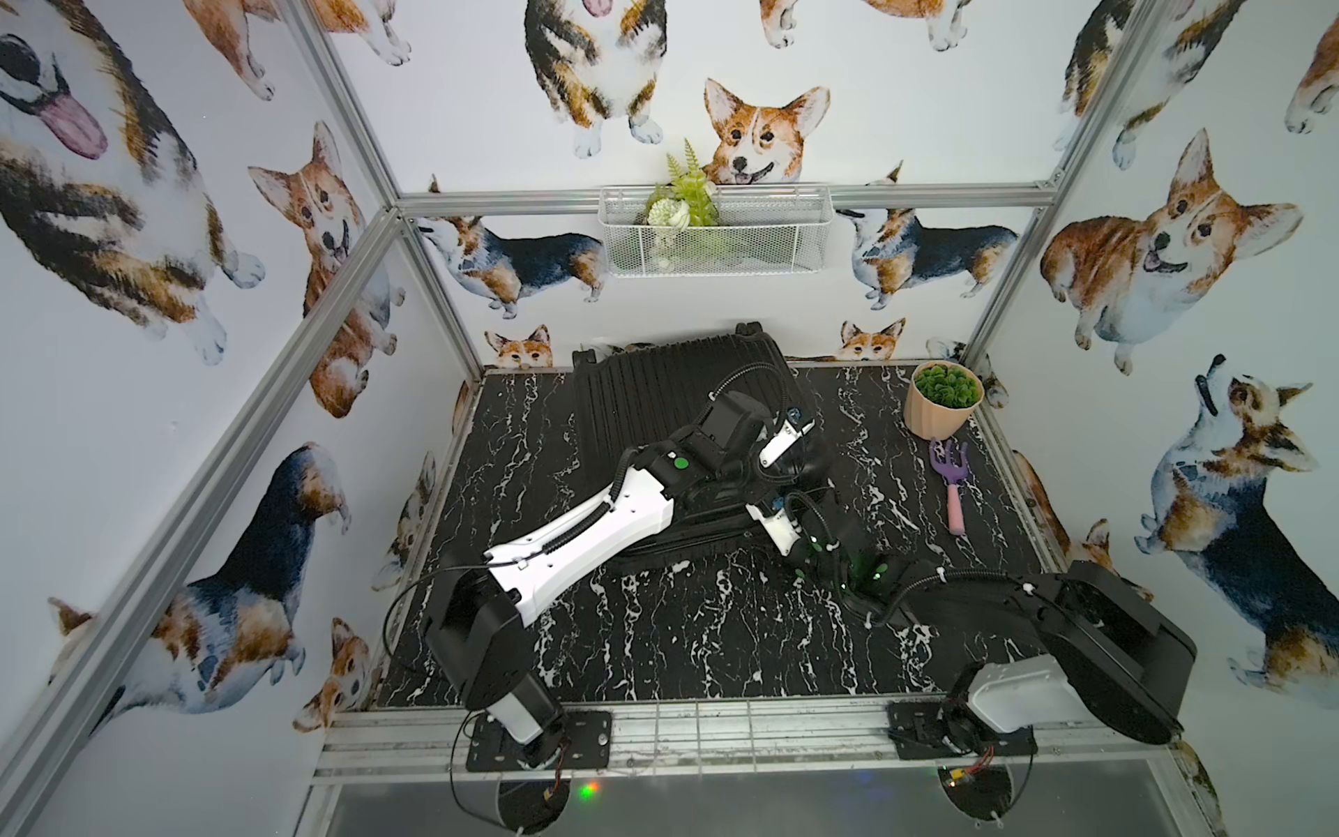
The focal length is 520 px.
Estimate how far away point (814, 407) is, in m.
1.165
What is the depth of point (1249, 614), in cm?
65.0
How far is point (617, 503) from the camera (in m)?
0.515
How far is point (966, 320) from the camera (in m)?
1.197
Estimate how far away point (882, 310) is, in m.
1.178
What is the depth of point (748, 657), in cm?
82.8
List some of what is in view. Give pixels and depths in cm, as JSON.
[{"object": "green artificial succulent plant", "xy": [943, 383], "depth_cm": 104.9}, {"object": "purple pink garden fork", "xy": [950, 467], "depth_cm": 106.6}, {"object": "peach plastic flower pot", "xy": [942, 393], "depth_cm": 103.7}]
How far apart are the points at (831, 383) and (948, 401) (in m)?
0.268
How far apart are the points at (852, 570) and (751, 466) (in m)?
0.185
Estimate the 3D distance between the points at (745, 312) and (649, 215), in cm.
35.5
